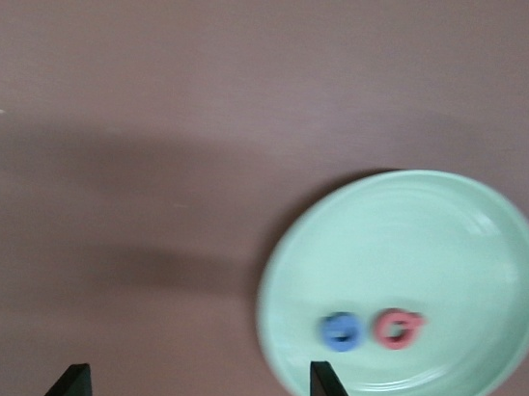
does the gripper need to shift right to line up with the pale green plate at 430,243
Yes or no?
Yes.
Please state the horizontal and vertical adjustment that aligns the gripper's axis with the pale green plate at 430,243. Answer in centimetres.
15.9 right, then 4.0 up
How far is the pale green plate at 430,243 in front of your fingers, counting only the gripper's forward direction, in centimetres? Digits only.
10.8
